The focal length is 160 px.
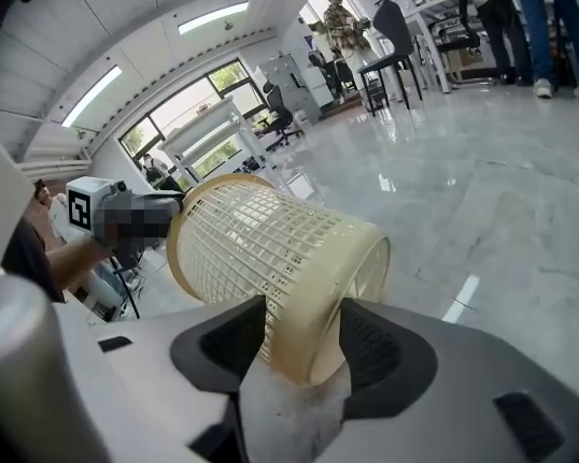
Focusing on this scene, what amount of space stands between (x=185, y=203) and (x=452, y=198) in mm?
517

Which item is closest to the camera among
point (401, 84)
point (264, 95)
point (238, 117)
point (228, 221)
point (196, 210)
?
point (228, 221)

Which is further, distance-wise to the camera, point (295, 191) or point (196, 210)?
point (295, 191)

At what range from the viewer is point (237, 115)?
4.044 ft

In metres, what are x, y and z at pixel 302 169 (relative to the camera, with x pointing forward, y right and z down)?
(0.988, 0.082, -0.400)

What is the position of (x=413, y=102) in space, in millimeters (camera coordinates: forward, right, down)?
(915, 1056, -1114)

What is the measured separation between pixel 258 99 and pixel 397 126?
4.239m

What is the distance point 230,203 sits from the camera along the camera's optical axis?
0.198 meters

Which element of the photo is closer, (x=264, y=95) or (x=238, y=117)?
(x=238, y=117)

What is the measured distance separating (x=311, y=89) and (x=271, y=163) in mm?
3264

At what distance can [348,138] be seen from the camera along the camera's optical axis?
39.40 inches

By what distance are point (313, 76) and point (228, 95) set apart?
7.103ft

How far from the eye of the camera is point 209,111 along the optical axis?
1.119m

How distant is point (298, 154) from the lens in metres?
1.440

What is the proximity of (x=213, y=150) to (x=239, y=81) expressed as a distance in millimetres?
1958

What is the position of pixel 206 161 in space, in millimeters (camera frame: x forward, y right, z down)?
(3624, -2097, -1698)

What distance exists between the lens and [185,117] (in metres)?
3.064

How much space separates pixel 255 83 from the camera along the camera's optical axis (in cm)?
323.3

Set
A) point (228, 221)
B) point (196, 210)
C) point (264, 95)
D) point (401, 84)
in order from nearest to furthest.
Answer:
point (228, 221) → point (196, 210) → point (401, 84) → point (264, 95)

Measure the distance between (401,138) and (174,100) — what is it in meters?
4.824

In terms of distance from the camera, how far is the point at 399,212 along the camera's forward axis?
323mm

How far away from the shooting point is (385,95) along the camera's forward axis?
1.082m

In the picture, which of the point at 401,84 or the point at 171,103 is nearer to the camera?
the point at 401,84
